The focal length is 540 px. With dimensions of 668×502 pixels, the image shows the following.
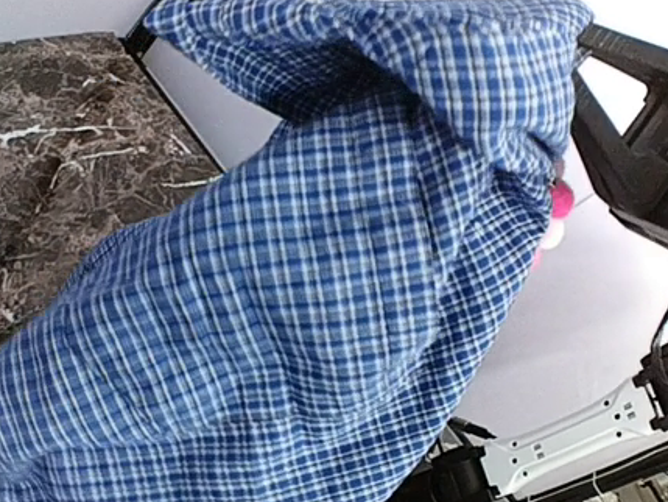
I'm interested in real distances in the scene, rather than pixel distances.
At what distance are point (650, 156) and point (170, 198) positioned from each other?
0.562m

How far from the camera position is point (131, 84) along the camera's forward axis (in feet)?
2.268

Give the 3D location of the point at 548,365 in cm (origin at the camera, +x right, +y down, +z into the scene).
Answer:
(30.9, 16.1, 71.2)

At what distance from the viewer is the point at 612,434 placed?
0.459 metres

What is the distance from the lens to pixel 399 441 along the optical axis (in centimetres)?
19.2

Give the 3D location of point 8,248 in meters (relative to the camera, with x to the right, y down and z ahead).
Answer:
(-0.303, -0.007, 0.435)

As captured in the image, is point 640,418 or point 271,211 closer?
point 271,211

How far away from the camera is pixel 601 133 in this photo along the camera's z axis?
6.94 inches

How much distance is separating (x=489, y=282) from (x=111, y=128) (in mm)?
571

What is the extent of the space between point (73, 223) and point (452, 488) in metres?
0.500

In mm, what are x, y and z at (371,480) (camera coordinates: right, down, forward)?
(14, 87, 190)

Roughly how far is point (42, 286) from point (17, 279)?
25 mm

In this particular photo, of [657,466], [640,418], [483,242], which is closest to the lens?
[483,242]

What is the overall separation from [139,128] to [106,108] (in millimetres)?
52

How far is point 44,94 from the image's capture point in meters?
0.563

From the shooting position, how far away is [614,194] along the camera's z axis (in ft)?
0.615

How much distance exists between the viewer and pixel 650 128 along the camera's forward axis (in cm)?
17.6

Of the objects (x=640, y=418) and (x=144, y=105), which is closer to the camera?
(x=640, y=418)

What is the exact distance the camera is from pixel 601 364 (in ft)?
2.214

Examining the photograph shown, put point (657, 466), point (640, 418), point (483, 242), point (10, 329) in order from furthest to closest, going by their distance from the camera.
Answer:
1. point (657, 466)
2. point (640, 418)
3. point (10, 329)
4. point (483, 242)

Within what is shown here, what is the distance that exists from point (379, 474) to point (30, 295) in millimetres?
382

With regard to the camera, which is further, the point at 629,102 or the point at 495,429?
the point at 495,429

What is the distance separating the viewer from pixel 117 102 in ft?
2.148
